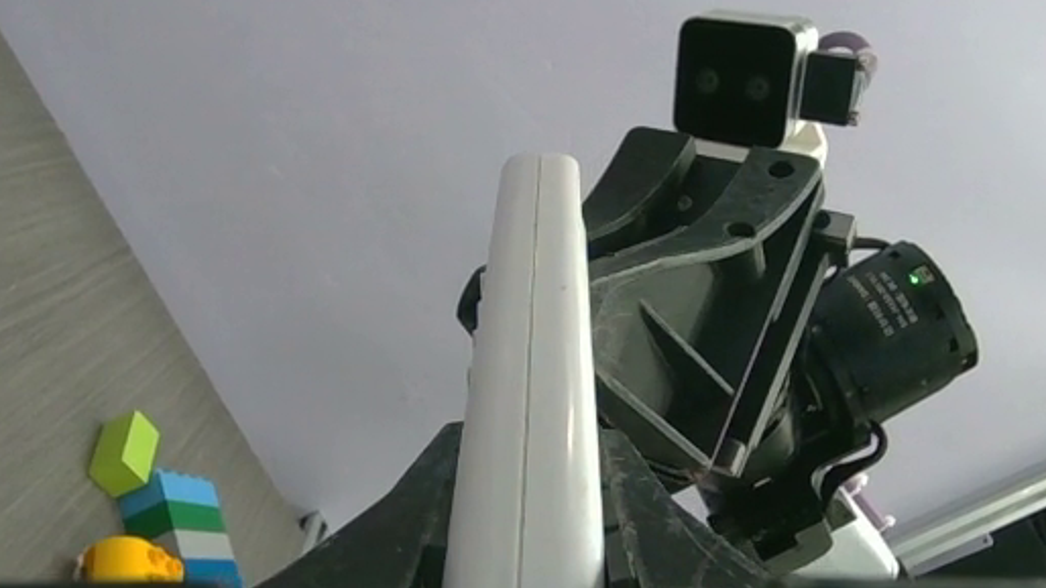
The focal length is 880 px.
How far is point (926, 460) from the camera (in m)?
0.889
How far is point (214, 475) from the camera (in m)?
0.699
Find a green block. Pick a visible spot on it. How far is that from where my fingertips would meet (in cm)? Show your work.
Where the fingertips would meet: at (524, 443), depth ≈ 14.9 cm
Green block: at (121, 464), depth ≈ 54.2 cm
Forward = object depth - fingertip depth = 54.2 - 14.9 = 39.3 cm
Right of the fingertips ≈ -25.8 cm
Down from the fingertips ≈ 6.3 cm
Distance = √(forward² + right² + down²) = √(39.3² + (-25.8)² + 6.3²) = 47.4 cm
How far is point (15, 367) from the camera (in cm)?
52.1
